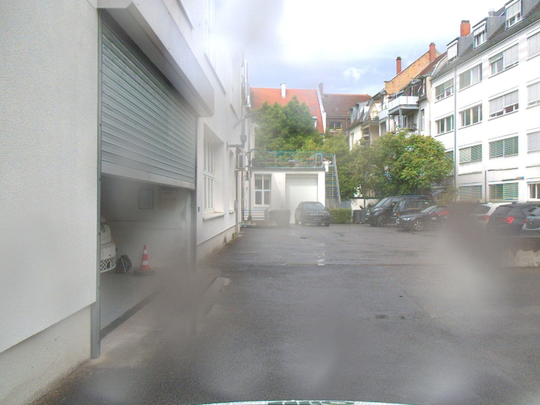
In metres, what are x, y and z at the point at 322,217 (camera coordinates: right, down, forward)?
(3.29, 0.89, 34.00)

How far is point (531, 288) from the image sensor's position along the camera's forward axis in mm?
9140

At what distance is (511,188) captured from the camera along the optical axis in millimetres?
38263

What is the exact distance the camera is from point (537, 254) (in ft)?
38.8

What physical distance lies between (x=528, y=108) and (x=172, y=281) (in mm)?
32737

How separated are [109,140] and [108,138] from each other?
4 cm

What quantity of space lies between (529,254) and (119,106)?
967 centimetres

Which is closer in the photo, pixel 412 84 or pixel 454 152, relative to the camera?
pixel 454 152

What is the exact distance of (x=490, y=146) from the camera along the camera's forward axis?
41386mm

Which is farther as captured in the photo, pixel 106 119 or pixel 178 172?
pixel 178 172

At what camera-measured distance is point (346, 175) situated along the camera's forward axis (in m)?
51.9

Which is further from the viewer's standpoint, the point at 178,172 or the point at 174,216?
the point at 174,216

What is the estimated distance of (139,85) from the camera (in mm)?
6699

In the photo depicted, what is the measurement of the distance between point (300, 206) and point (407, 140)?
1232 centimetres

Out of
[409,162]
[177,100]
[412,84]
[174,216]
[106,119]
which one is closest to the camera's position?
[106,119]

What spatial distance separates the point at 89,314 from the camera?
5103mm

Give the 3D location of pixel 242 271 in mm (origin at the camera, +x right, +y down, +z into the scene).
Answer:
(-574, 1406, 11594)

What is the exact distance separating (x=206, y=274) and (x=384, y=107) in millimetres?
57919

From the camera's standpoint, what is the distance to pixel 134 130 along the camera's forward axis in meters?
6.47

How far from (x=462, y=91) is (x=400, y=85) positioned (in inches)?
825

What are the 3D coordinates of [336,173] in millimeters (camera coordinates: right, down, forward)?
(5831, -2435, 47646)

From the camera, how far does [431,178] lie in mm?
44126

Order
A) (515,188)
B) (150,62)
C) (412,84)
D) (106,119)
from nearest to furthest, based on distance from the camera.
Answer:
(106,119) < (150,62) < (515,188) < (412,84)
